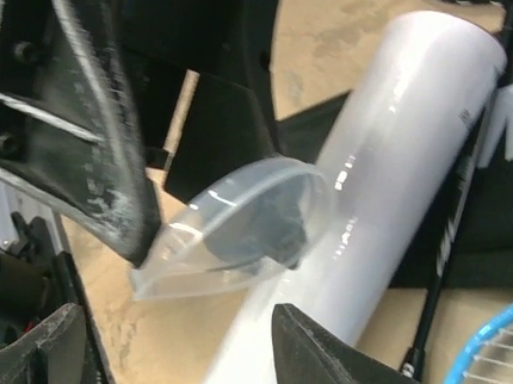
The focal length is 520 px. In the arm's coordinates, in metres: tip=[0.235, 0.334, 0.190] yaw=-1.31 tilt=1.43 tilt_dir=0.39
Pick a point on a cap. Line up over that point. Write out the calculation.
Cap: at (228, 228)
Going straight down, the gripper lands at: (178, 312)
Gap right in the image: about 0.030 m
Gap up in the image: about 0.010 m
Image right, in the arm's axes = (cos(yaw), sin(yaw)) = (cos(-1.31), sin(-1.31)) = (0.258, -0.966)
Image up, in the arm's axes = (-sin(yaw), cos(yaw)) = (0.966, 0.258)
Move = gap right * image right + gap up * image up = 0.030 * (0.258, -0.966) + 0.010 * (0.966, 0.258) = (0.017, -0.026) m
New position = tip + move = (0.235, 0.334) + (0.017, -0.026) = (0.252, 0.308) m
Distance to move = sqrt(0.017^2 + (-0.026)^2) = 0.031 m
Lined up to begin with (within 0.02 m)? 0.031 >= 0.02, so no
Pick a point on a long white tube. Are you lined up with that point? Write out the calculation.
Long white tube: at (338, 264)
Going straight down, the gripper lands at: (178, 312)
Gap right in the image: about -0.001 m
Gap up in the image: about 0.061 m
Image right, in the arm's axes = (cos(yaw), sin(yaw)) = (cos(-1.31), sin(-1.31)) = (0.258, -0.966)
Image up, in the arm's axes = (-sin(yaw), cos(yaw)) = (0.966, 0.258)
Move = gap right * image right + gap up * image up = -0.001 * (0.258, -0.966) + 0.061 * (0.966, 0.258) = (0.059, 0.017) m
New position = tip + move = (0.235, 0.334) + (0.059, 0.017) = (0.294, 0.351) m
Distance to move = sqrt(0.059^2 + 0.017^2) = 0.061 m
Lined up (within 0.02 m)? 0.061 >= 0.02, so no
